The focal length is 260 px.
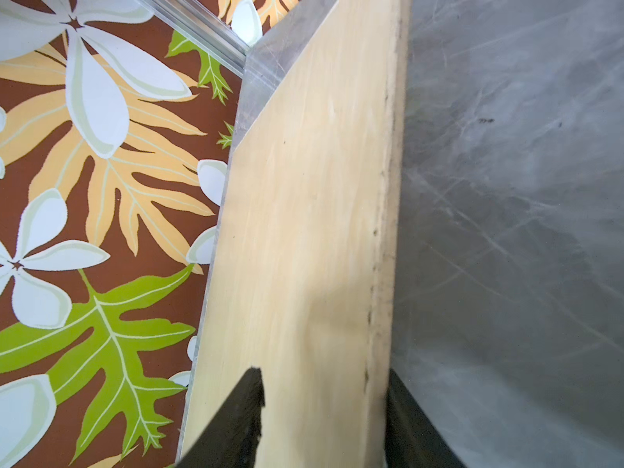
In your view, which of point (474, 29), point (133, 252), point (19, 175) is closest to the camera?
point (474, 29)

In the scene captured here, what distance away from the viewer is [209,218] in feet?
1.443

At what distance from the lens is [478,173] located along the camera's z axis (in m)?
0.150

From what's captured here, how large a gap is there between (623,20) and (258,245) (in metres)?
0.231

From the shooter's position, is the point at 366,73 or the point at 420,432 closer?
the point at 420,432

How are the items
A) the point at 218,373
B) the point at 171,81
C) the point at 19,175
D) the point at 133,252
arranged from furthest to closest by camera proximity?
the point at 171,81 > the point at 133,252 > the point at 19,175 > the point at 218,373

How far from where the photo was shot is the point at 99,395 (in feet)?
1.080

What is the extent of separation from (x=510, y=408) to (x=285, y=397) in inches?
4.21

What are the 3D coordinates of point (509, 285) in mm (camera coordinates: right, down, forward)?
(100, 24, 131)

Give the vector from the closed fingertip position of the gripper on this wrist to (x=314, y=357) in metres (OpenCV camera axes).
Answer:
(-0.002, -0.002, 0.015)

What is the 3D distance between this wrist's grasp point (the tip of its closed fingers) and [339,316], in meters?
0.023

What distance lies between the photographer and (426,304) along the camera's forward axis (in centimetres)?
15.6

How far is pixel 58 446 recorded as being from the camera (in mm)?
302

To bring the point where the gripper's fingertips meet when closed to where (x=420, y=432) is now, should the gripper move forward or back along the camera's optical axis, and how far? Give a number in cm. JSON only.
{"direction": "back", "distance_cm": 3.1}

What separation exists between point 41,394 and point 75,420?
4.8 cm

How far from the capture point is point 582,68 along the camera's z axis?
0.127 metres

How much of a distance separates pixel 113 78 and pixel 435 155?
0.413 m

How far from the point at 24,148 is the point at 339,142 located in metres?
0.367

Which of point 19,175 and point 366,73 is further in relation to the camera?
point 19,175

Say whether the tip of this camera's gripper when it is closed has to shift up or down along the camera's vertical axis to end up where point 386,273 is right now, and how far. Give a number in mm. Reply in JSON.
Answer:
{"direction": "up", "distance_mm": 38}

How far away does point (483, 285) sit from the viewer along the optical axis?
5.45 inches

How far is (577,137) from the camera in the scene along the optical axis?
0.123m

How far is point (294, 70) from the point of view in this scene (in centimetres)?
20.3

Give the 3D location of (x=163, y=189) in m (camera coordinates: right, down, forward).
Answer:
(-0.217, -0.061, 0.391)

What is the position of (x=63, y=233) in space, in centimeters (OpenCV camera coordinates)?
(-28.7, -0.1, 31.1)

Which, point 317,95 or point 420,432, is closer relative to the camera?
point 420,432

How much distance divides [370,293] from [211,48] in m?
0.502
